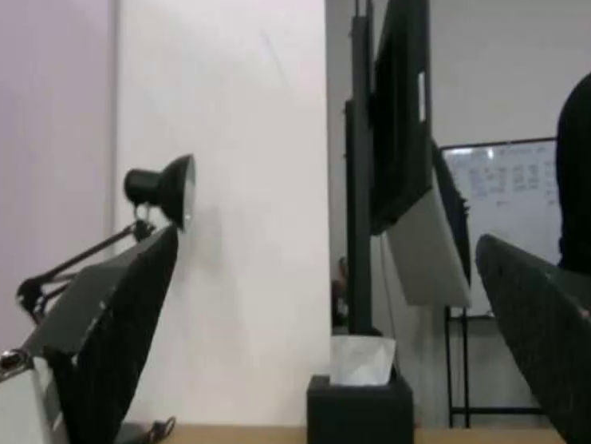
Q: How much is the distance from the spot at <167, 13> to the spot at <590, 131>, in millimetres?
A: 1177mm.
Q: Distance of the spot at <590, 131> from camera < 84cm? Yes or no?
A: No.
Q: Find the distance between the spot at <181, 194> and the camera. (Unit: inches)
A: 29.9in.
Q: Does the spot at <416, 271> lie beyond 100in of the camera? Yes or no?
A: No.
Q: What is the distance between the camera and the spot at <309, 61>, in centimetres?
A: 94.5cm.
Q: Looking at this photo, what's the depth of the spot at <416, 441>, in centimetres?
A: 75.9cm.
